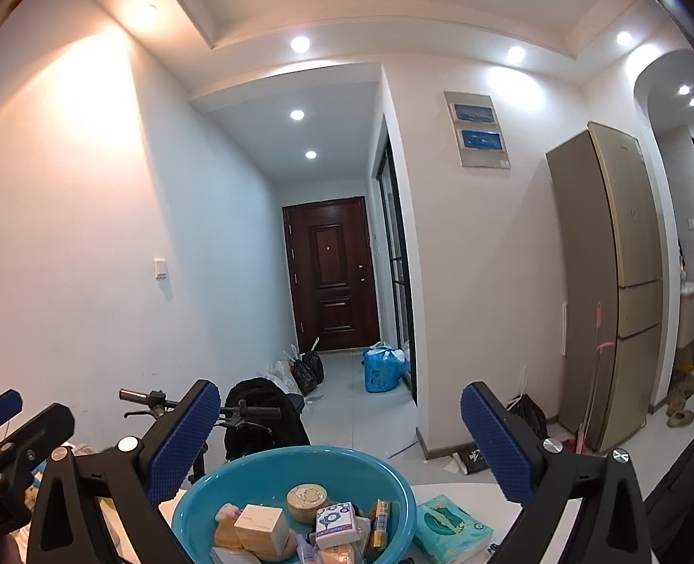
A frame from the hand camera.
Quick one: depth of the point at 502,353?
Roughly 1.40 m
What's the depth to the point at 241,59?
Roughly 1.24 m
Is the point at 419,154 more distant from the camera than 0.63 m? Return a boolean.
True
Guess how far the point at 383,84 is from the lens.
Roughly 1.48 m
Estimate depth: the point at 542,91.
Roughly 1.33 m
